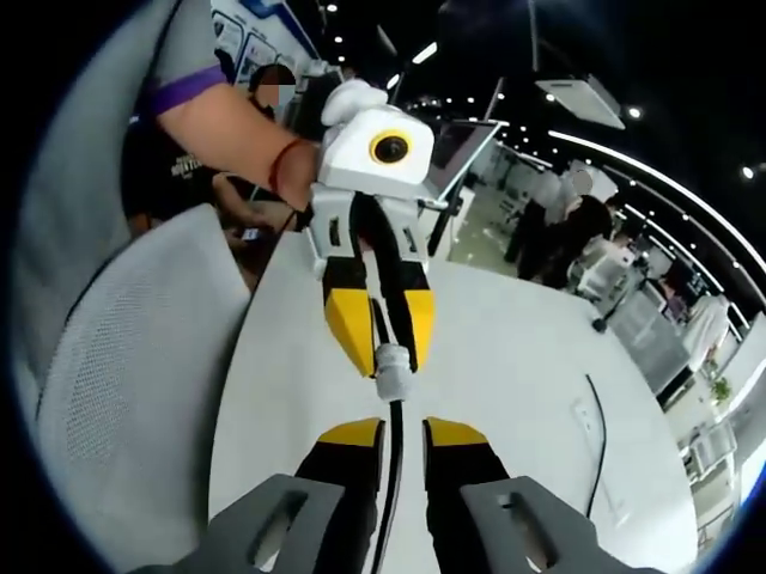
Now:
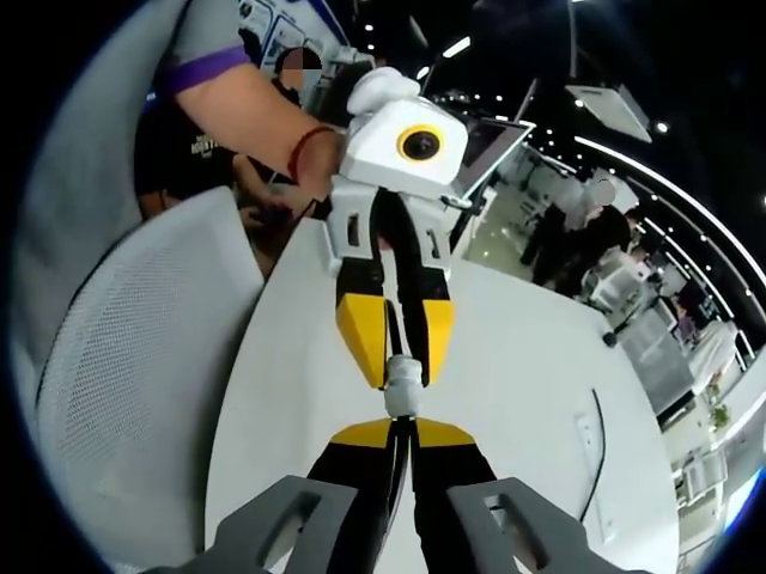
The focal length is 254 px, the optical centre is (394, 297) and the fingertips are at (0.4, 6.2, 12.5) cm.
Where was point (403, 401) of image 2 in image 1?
[394, 385]
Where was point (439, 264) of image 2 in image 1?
[417, 258]
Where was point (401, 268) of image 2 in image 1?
[382, 265]
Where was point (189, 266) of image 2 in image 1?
[178, 283]
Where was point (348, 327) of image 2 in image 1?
[337, 320]
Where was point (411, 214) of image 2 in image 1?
[386, 214]
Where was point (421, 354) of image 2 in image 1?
[407, 341]
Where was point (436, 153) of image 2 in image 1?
[405, 155]
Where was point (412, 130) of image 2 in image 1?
[382, 136]
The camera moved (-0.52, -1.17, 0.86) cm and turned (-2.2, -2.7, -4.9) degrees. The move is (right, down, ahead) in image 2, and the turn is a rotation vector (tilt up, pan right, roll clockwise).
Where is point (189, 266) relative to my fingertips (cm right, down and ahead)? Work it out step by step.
Same point in image 1: (178, 283)
Lens distortion: too large to triangulate
Depth ≈ 21.5 cm
Right of the camera ≈ -23.0 cm
Down from the camera ≈ -3.6 cm
Offset = (right, down, depth) - fingertips = (-23.0, -3.6, 21.5) - (0.4, 6.2, 12.5) = (-23.4, -9.8, 9.0) cm
Between the fingers? no
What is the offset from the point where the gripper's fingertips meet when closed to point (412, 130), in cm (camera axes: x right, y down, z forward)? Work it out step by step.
Same point in image 1: (382, 136)
Lens distortion: too large to triangulate
Depth ≈ 13.1 cm
Right of the camera ≈ 1.1 cm
Down from the camera ≈ -10.2 cm
Offset = (right, down, depth) - fingertips = (1.1, -10.2, 13.1) - (0.4, 6.2, 12.5) = (0.7, -16.4, 0.6) cm
Between the fingers? no
